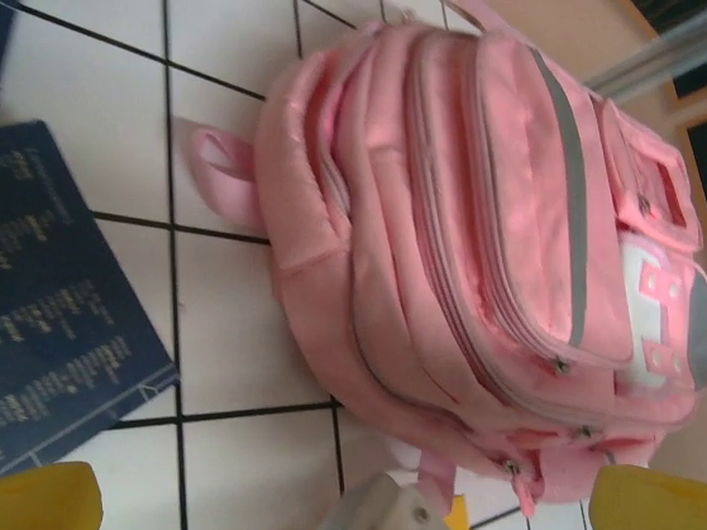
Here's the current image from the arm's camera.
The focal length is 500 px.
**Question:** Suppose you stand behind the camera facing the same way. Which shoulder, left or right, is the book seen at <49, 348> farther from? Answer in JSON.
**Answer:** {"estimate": "right"}

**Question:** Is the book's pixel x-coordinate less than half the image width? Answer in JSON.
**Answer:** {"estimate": "yes"}

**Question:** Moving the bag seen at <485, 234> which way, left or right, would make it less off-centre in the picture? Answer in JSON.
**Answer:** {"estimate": "left"}

